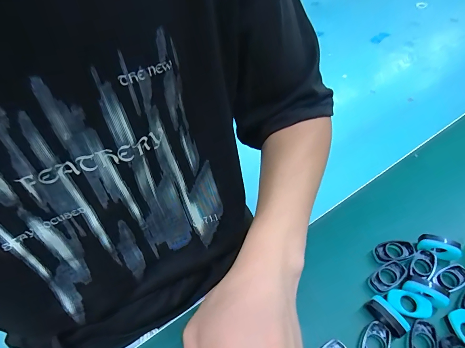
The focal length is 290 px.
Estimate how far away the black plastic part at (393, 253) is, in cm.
26.1
